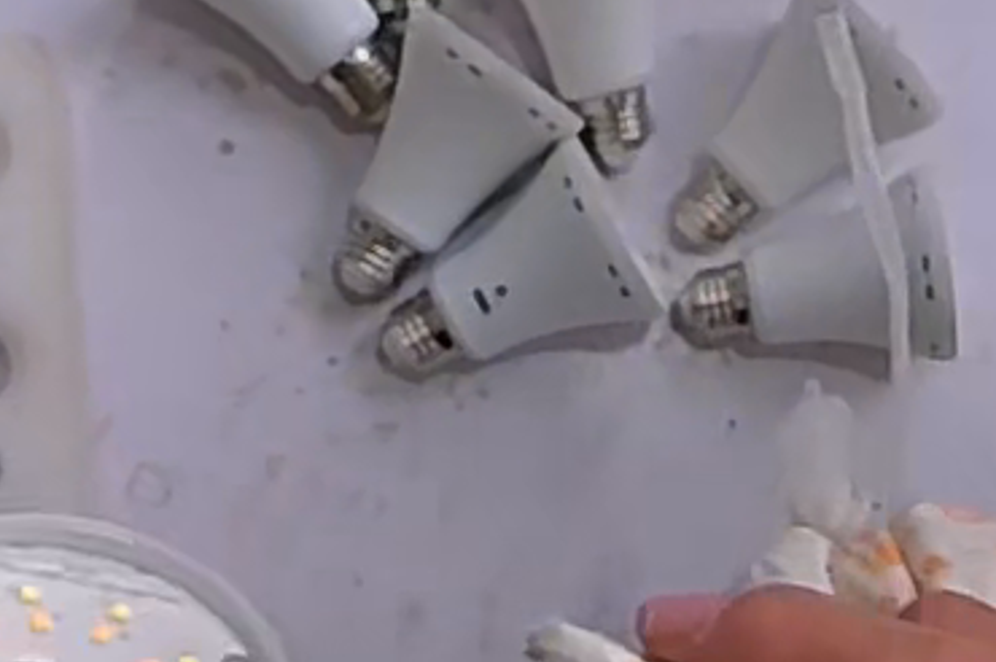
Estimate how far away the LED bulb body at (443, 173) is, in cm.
54.3
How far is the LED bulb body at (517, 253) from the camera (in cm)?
54.6
